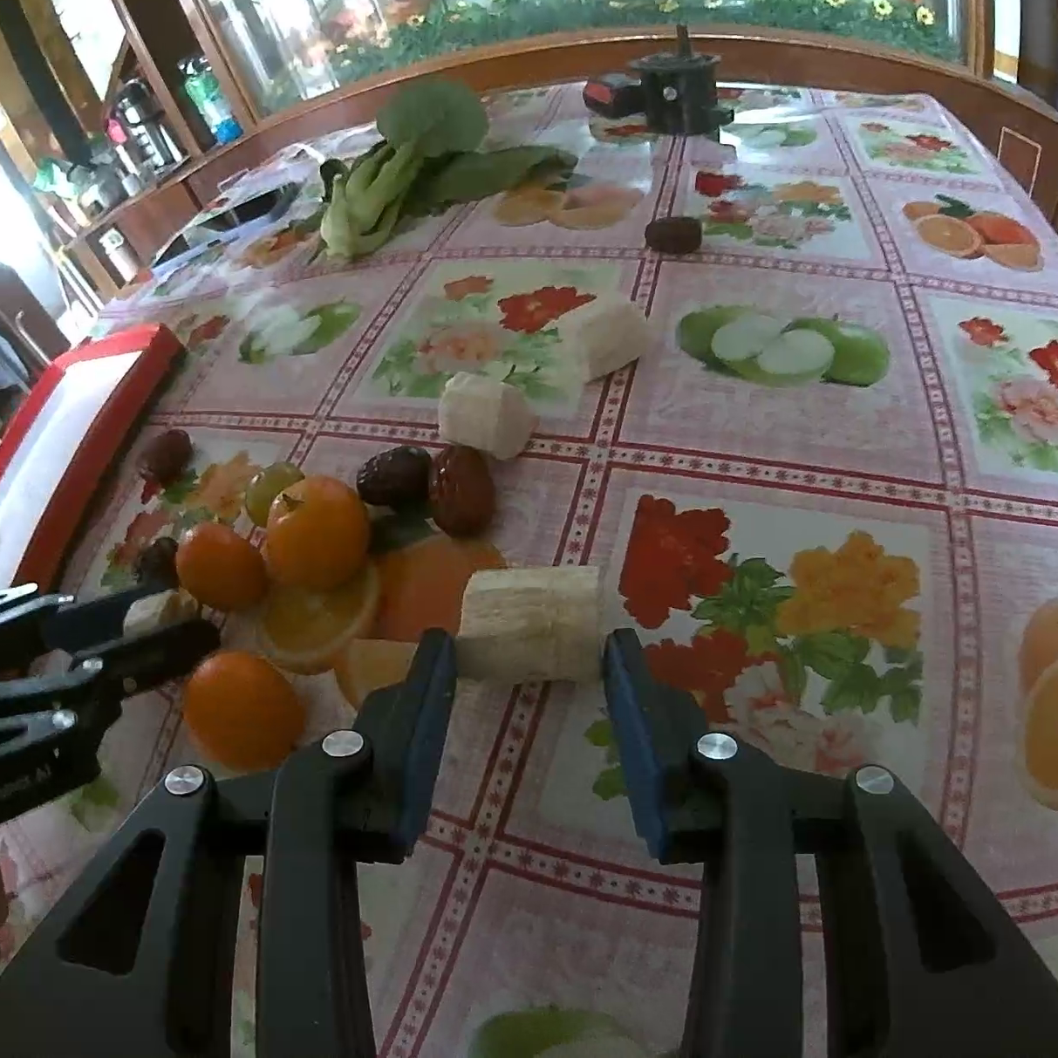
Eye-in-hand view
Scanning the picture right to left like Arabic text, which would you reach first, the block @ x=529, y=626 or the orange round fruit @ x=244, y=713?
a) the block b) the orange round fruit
a) the block

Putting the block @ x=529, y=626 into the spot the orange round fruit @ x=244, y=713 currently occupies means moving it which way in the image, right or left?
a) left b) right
a) left

